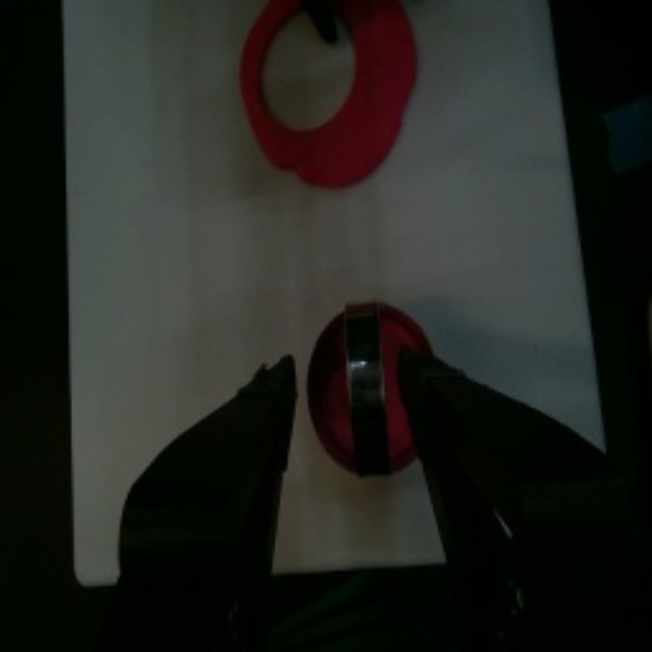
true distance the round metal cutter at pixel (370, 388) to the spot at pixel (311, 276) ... 8.7 centimetres.
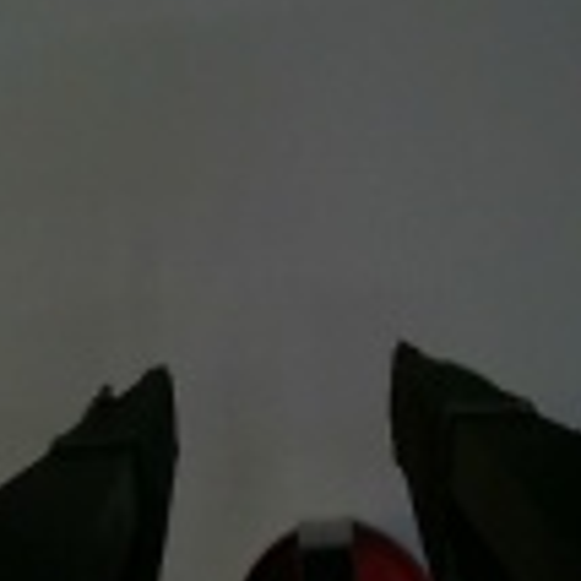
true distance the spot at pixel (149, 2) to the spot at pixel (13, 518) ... 21.6 centimetres.
